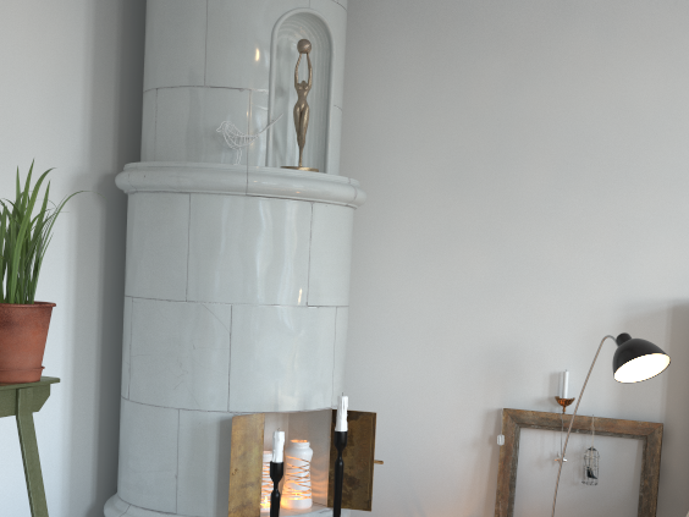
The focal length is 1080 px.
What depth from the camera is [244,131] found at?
3.23 metres

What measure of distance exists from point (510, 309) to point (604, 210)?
0.45 m

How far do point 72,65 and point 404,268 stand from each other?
1.24 m

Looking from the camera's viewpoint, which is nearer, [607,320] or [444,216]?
[607,320]

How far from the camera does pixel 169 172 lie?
3.18 metres

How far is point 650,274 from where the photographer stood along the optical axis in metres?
3.41

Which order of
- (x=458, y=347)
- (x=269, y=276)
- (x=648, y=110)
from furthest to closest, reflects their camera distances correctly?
(x=458, y=347)
(x=648, y=110)
(x=269, y=276)

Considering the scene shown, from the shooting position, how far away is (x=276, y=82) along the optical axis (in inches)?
133

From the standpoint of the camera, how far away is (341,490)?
3.03m

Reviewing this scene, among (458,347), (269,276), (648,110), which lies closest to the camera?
(269,276)

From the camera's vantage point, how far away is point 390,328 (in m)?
3.76

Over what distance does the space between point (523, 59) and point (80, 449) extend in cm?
192

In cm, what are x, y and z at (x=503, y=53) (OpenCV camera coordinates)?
(53, -68, 363)

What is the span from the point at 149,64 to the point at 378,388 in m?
1.31

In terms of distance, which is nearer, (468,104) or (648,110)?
(648,110)

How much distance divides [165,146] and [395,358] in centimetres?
107

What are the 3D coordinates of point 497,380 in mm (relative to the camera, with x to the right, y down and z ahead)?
(516, 410, 3604)

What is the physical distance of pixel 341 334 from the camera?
11.2 ft

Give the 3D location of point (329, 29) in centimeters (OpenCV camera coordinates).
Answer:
(-4, -69, 337)

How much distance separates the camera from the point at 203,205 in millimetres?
3186

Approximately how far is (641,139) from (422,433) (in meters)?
1.23

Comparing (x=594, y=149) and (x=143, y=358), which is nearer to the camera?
(x=143, y=358)

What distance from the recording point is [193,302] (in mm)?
3189
